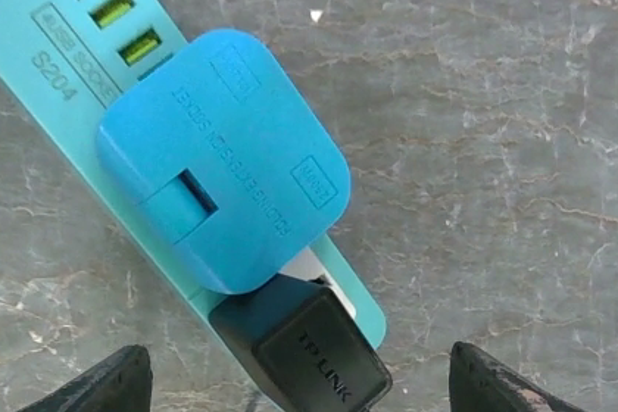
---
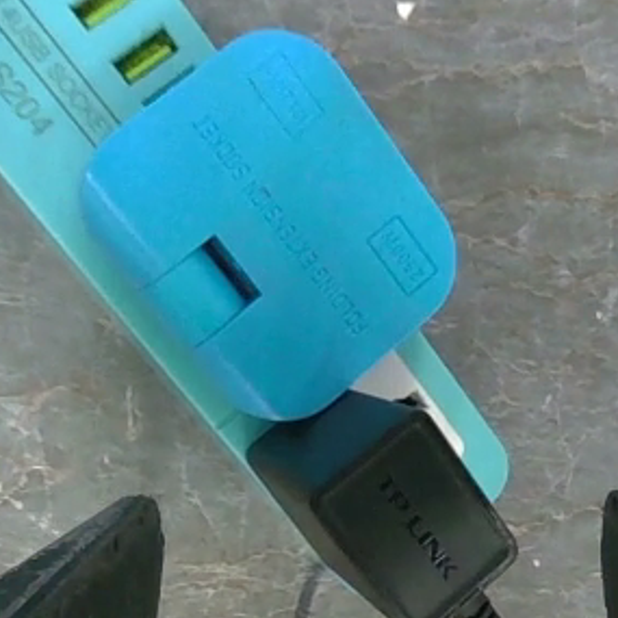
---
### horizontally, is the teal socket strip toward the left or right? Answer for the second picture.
left

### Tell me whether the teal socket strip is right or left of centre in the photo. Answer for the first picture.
left

